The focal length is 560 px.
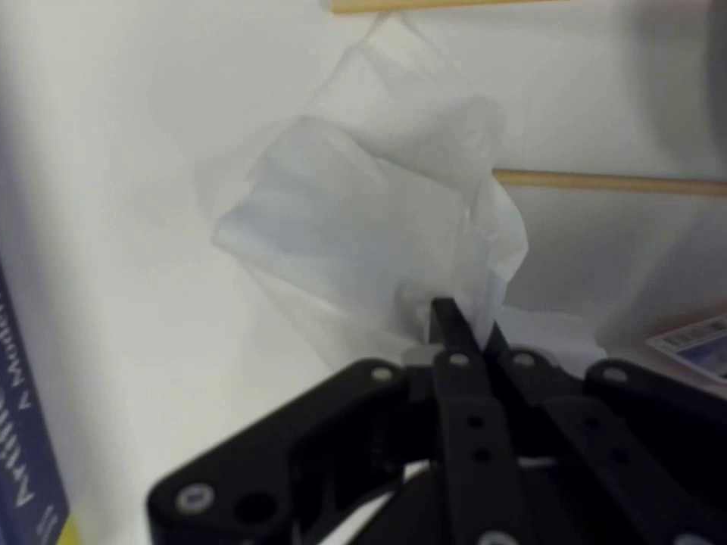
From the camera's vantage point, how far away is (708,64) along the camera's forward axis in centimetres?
21.1

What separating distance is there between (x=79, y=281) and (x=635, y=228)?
213 millimetres

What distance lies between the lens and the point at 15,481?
0.570 feet

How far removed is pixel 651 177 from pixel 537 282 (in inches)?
2.37

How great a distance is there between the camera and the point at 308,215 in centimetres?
17.5

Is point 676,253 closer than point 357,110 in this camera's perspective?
No

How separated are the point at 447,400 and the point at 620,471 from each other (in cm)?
3.1

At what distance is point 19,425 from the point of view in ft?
0.58

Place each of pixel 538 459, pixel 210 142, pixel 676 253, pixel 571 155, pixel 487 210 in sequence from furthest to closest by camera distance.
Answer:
pixel 676 253, pixel 571 155, pixel 210 142, pixel 487 210, pixel 538 459

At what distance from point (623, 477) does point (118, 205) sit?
0.17 m

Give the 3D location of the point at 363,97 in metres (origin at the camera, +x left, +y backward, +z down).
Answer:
(0.000, -0.184, -0.058)

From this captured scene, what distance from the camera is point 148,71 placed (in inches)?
6.89

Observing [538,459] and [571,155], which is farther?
[571,155]

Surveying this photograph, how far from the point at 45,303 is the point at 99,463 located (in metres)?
0.07

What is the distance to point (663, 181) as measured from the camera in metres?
0.22

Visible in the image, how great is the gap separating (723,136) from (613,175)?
4.8 cm

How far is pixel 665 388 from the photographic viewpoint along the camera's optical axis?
11.5cm

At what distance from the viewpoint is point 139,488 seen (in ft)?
0.72

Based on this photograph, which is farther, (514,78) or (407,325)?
(514,78)

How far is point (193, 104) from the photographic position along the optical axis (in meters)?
0.18

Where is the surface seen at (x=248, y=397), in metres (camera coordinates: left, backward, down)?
(0.045, -0.217, 0.049)

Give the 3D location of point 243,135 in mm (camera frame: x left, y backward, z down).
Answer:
(40, -187, -46)

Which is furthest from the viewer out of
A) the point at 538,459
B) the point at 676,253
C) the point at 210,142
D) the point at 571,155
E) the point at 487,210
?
the point at 676,253
